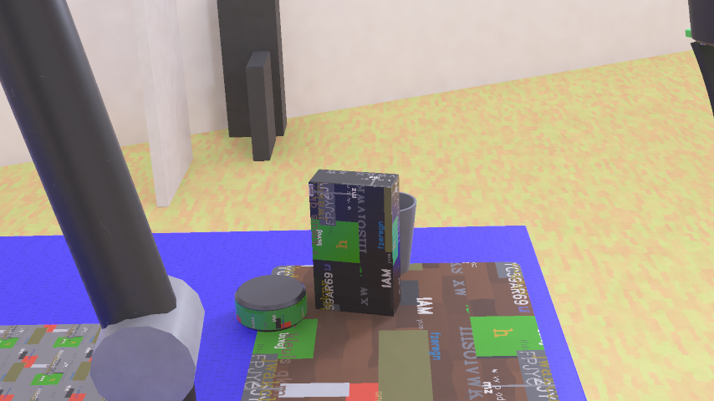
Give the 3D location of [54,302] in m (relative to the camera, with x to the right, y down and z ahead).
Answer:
(-0.379, 0.127, 1.184)

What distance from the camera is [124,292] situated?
68.9cm

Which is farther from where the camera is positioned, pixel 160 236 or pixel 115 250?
pixel 160 236

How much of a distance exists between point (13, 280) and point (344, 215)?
0.473 metres

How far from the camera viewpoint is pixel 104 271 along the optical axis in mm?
682

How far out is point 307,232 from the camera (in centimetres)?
135.1

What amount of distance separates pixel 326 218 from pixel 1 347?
38.7 cm

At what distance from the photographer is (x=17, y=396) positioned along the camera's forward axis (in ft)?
3.124

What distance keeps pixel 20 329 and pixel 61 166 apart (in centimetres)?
49.3

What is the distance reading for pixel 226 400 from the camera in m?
0.976

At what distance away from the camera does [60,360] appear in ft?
3.320

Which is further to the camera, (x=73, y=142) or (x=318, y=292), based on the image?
(x=318, y=292)

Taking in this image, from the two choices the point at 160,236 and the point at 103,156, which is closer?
the point at 103,156

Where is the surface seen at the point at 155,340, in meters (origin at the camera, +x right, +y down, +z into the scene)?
(-0.147, 0.103, 0.692)

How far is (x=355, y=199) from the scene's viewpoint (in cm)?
107.2

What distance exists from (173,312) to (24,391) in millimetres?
332

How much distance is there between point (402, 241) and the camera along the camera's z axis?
1195mm
